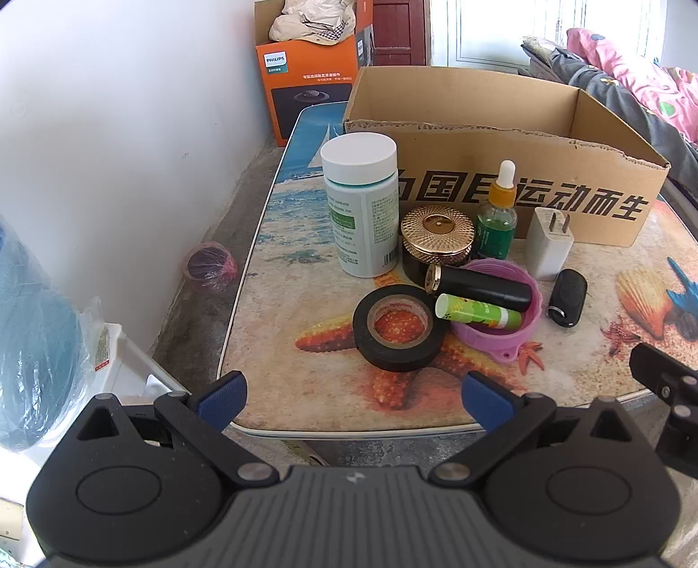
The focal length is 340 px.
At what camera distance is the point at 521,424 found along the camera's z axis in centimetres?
7.1

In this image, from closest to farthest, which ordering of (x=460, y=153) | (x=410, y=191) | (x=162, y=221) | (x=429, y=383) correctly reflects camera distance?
(x=429, y=383) → (x=460, y=153) → (x=410, y=191) → (x=162, y=221)

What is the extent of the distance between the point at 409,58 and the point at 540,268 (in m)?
2.056

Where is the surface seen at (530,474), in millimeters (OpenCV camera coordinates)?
(36, 38, 52)

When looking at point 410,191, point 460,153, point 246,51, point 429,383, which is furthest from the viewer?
point 246,51

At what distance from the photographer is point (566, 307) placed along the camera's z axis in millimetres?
222

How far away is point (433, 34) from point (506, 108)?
178.6cm

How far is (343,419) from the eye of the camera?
0.204 m

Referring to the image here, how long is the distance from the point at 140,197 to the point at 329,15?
1041mm

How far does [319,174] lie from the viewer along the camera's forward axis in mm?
404

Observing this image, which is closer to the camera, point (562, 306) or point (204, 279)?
point (562, 306)

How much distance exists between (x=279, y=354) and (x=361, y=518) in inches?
7.99

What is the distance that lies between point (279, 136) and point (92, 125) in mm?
1028

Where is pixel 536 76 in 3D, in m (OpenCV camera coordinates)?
(0.784, -0.885, 1.046)

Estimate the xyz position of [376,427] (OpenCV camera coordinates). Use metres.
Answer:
(0.017, 0.091, 0.199)

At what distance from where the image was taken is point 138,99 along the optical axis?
0.677 meters

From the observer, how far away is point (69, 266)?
541mm

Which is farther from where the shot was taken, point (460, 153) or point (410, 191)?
point (410, 191)

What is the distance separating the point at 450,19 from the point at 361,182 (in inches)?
81.89

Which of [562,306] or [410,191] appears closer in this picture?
[562,306]

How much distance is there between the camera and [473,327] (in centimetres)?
22.0

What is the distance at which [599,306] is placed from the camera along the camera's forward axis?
0.766 ft

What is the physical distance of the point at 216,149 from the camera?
111.7cm
